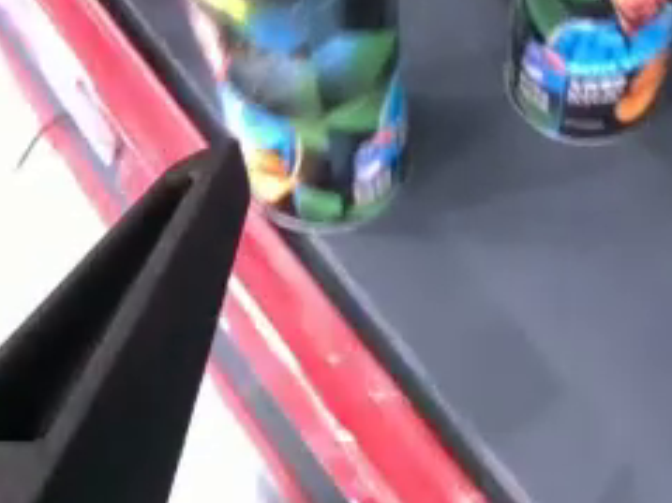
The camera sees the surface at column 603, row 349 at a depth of 32.2cm.
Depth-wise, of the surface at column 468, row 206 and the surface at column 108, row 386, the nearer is the surface at column 108, row 386.
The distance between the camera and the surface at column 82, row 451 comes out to 8.7cm.
